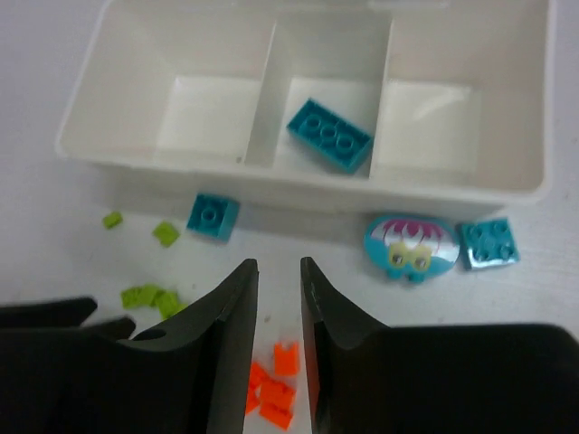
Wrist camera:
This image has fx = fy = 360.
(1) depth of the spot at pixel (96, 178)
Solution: 35.1 cm
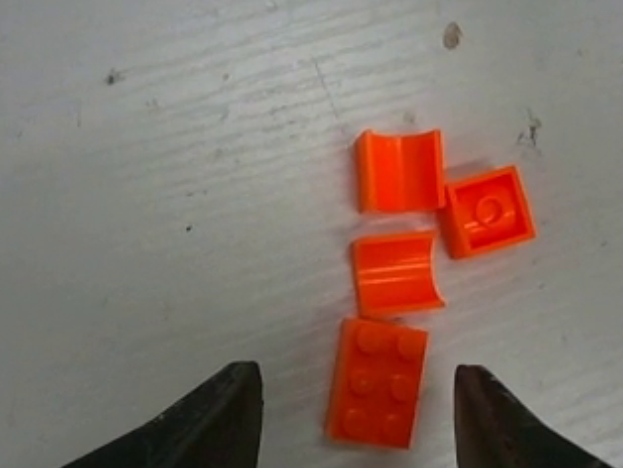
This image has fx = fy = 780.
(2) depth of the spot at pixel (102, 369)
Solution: 15.1 cm
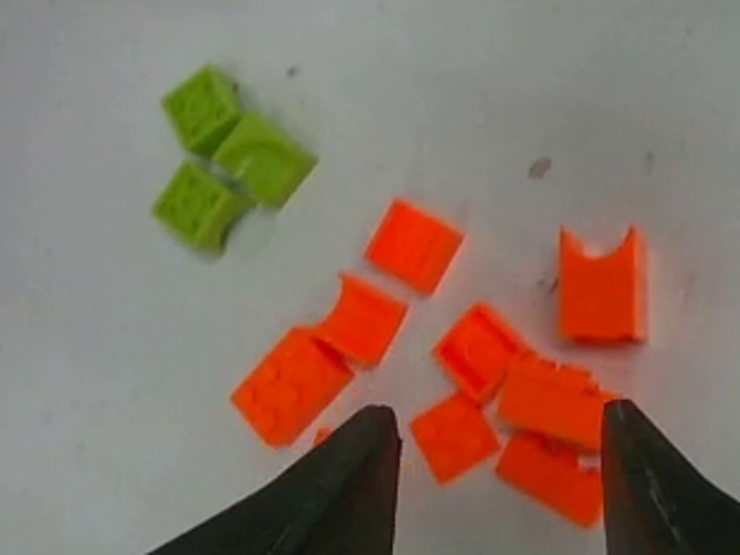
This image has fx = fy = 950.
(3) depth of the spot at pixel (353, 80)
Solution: 23.4 cm
